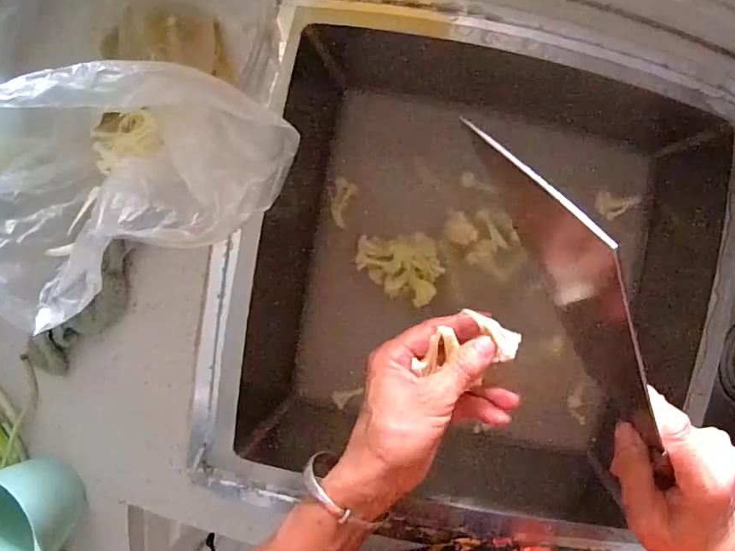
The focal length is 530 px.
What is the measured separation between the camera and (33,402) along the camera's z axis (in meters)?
0.443

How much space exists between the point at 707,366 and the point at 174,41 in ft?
1.572

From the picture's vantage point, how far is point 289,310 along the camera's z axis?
0.557m

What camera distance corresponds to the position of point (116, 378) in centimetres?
43.3

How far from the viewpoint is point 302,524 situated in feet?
0.952

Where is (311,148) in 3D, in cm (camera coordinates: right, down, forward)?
(-6.0, -13.7, 55.3)

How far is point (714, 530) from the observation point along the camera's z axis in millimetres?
209

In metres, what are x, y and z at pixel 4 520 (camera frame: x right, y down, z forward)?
(-0.323, 0.203, 0.343)

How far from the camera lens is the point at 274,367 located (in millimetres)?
557

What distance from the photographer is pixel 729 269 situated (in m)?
0.357

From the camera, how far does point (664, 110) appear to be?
486 mm

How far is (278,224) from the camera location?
0.555 meters

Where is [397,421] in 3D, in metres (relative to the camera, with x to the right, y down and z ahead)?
(0.017, 0.082, 0.288)

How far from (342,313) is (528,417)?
228 mm
